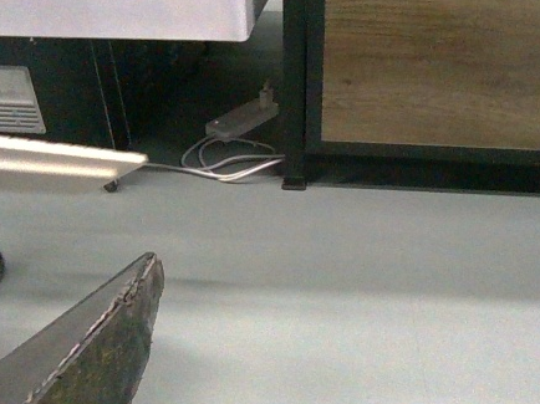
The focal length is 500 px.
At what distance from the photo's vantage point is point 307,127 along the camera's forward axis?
35.60 inches

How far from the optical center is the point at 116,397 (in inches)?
3.44

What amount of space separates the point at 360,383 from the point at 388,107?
0.463m

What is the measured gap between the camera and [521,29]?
2.481 feet

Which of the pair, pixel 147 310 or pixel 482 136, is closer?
pixel 147 310

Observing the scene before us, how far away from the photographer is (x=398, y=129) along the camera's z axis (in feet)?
2.893

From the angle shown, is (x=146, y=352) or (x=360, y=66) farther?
(x=360, y=66)

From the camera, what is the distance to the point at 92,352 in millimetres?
78

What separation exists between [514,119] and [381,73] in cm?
25.4

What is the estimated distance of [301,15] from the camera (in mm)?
802

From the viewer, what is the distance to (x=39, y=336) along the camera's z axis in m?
0.078

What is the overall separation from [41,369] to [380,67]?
0.829 metres

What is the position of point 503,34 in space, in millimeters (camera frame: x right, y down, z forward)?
(383, -275, 766)

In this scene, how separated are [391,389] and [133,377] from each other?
0.629 meters

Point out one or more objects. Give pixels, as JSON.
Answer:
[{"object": "white cable", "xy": [229, 160]}, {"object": "grey floor", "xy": [355, 214]}]

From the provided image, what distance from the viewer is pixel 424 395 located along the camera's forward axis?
64.3 cm

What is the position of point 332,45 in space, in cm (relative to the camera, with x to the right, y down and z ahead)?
(10.7, -26.6, 82.1)
